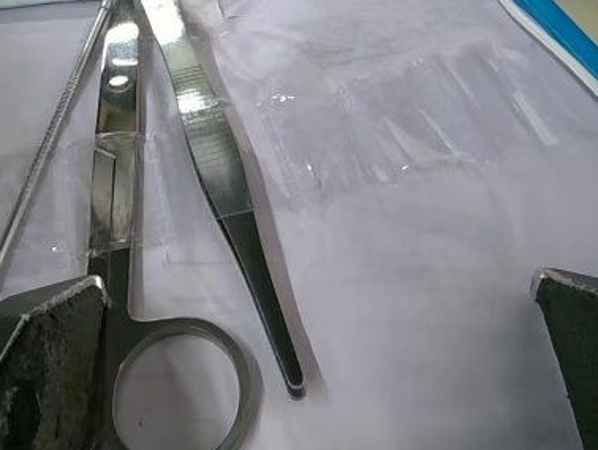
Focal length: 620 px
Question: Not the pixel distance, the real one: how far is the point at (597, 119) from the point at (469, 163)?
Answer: 2.8 centimetres

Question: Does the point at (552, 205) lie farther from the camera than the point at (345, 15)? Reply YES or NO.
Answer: NO

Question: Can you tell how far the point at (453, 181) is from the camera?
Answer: 11.3 centimetres

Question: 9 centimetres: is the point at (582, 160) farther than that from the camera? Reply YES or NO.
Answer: YES

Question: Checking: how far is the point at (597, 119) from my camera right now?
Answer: 12.2 centimetres

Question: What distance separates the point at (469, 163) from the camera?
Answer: 11.5 centimetres

